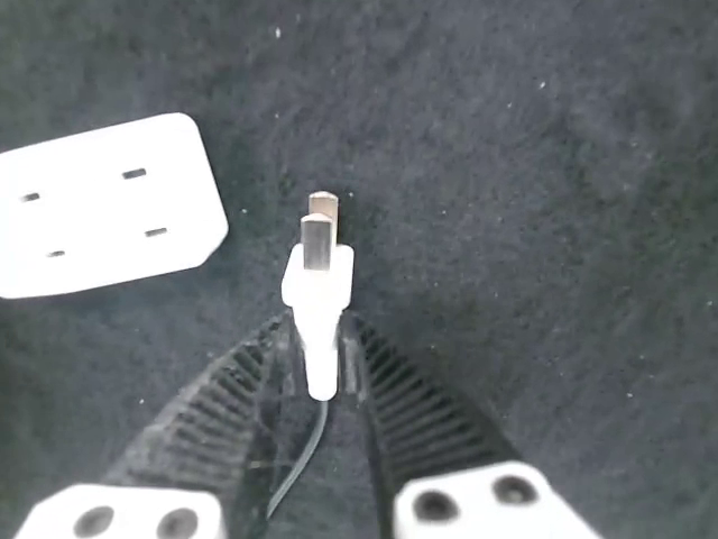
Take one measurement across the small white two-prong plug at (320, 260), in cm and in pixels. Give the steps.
Actual span ~ 4.1 cm
Edges: (305, 363), (331, 194)
Span in pixels = sqrt((331 - 305)**2 + (363 - 194)**2) = 171 px
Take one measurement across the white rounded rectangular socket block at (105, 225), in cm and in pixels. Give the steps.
Actual span ~ 3.0 cm
Edges: (85, 133), (118, 282)
Span in pixels = sqrt((118 - 85)**2 + (282 - 133)**2) = 153 px
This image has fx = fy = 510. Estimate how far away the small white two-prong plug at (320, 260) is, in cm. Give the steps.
Distance from the camera = focal length * actual span / span in pixels = 510 * 4.1 / 171 = 12.2 cm
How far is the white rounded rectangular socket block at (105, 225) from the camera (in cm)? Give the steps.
Distance from the camera = focal length * actual span / span in pixels = 510 * 3.0 / 153 = 10.0 cm
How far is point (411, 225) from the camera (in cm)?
12.2
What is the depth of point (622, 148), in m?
0.118
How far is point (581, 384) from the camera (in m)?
0.138
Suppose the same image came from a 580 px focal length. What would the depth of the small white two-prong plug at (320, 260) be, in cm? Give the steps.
Distance from the camera = focal length * actual span / span in pixels = 580 * 4.1 / 171 = 13.9 cm
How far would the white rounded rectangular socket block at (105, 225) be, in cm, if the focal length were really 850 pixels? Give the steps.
Distance from the camera = focal length * actual span / span in pixels = 850 * 3.0 / 153 = 16.7 cm
